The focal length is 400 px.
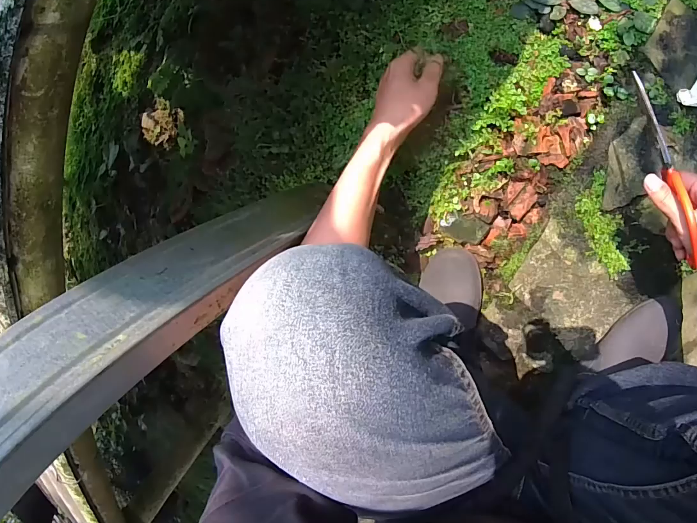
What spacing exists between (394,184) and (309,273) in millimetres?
390

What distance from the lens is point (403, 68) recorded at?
0.407 m

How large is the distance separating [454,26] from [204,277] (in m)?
0.417

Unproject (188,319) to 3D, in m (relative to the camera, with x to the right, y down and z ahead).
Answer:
(-0.120, 0.040, 0.271)

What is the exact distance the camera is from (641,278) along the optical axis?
41.9 centimetres

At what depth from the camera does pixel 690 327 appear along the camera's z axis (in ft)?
1.327

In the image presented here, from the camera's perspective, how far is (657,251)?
403 millimetres

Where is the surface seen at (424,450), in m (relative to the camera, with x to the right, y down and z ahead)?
(0.034, 0.096, 0.182)

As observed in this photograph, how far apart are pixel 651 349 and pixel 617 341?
0.173ft

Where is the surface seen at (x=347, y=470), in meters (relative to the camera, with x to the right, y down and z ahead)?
(-0.005, 0.096, 0.167)

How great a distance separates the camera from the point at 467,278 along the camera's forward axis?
0.535 meters

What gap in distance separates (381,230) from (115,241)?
75.5 centimetres

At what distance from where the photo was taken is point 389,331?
0.536ft

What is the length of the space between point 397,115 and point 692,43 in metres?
0.390

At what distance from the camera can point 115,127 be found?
737mm

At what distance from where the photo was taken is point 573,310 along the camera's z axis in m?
0.480

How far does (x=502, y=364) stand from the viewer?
0.564 metres

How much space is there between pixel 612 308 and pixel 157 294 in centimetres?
53.5
